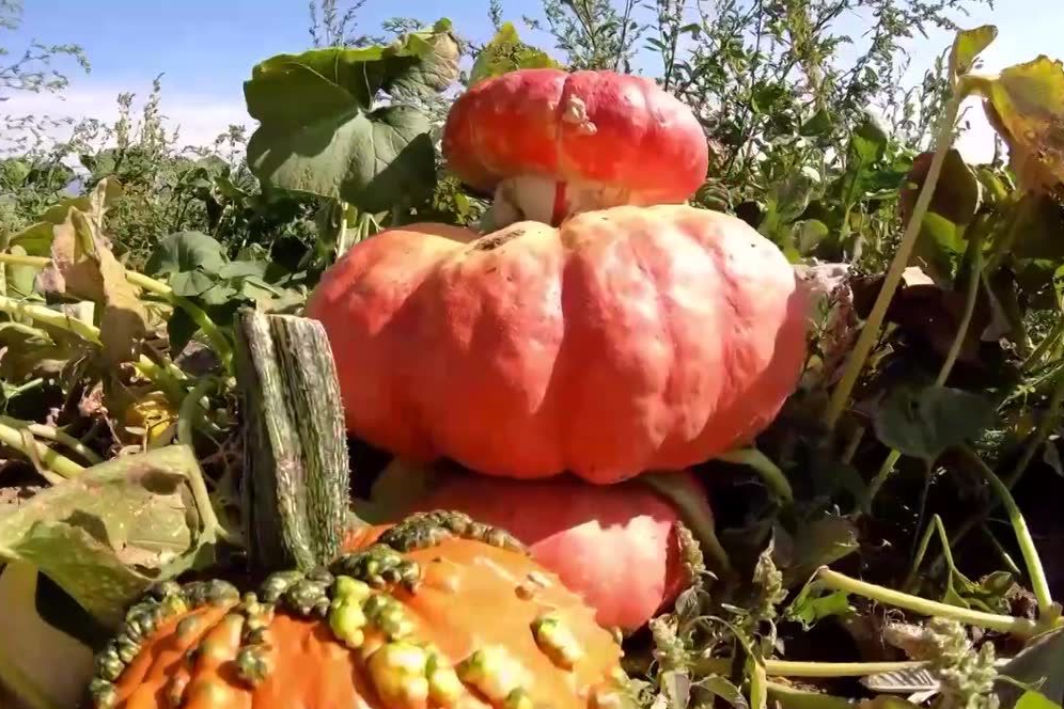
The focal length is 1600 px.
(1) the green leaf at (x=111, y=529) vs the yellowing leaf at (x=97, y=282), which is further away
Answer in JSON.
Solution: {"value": "yellowing leaf"}
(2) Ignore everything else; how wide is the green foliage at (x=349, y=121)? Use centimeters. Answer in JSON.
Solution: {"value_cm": 17.1}
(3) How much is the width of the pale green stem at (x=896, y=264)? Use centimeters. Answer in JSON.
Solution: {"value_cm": 0.8}
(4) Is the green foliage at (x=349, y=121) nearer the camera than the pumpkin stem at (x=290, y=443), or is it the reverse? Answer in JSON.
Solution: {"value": "pumpkin stem"}
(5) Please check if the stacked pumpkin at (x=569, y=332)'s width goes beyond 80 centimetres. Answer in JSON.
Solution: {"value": false}
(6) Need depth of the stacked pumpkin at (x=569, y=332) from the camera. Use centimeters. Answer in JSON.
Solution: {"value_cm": 96.6}
